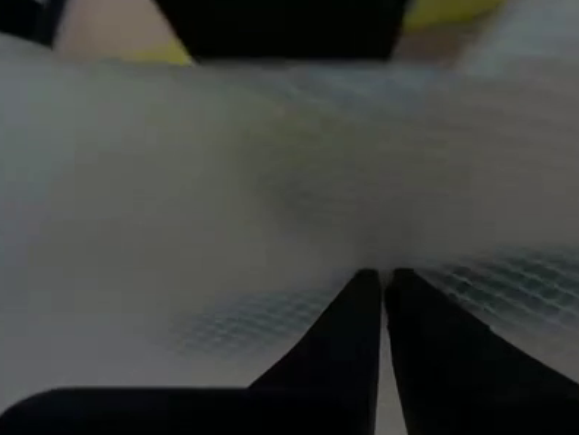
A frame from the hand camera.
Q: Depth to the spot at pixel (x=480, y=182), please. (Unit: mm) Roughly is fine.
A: 92 millimeters
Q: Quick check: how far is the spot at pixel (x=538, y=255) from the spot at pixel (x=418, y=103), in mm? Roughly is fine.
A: 39 millimeters
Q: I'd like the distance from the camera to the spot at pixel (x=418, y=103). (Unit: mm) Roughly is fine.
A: 93 millimeters
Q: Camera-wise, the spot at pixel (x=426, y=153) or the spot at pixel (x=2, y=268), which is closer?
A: the spot at pixel (x=426, y=153)
